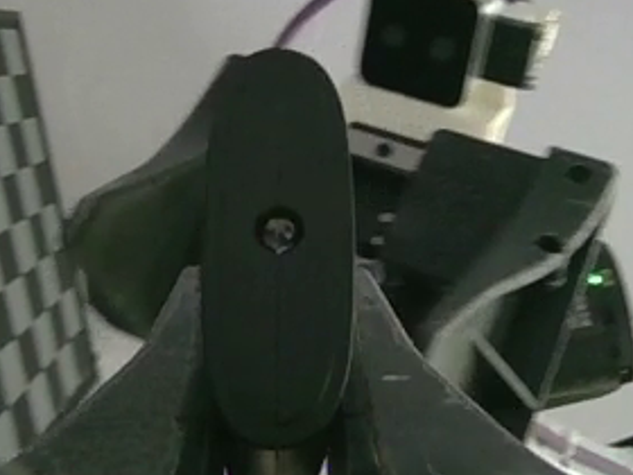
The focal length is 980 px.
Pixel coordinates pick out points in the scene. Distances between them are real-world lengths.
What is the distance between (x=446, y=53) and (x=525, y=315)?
0.101m

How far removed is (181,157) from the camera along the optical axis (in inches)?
10.74

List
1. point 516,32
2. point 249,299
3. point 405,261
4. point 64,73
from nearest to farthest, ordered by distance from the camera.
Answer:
point 249,299, point 405,261, point 516,32, point 64,73

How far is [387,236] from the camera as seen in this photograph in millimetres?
306

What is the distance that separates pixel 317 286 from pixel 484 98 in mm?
261

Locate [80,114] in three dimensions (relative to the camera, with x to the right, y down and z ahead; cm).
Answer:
(-20.0, -10.5, 81.7)

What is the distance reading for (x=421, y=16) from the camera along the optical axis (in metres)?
0.336

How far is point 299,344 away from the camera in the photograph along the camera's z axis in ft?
0.308

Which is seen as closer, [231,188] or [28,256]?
[231,188]

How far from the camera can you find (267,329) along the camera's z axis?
9.4 cm

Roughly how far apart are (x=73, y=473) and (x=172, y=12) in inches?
29.80

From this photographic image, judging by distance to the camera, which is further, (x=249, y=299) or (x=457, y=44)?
(x=457, y=44)

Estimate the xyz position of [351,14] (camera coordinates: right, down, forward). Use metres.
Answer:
(0.028, -0.183, 0.792)

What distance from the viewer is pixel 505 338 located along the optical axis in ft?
0.937

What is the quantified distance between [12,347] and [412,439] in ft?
2.032

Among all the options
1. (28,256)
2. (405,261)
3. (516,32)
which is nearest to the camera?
(405,261)

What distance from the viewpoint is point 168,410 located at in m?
0.091

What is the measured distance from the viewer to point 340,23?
793 millimetres

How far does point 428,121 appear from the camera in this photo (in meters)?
0.345

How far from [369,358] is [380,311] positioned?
1.6cm

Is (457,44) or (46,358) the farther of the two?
(46,358)

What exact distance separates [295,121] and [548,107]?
749mm

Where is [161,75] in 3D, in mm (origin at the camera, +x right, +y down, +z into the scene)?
(-130, -136, 810)
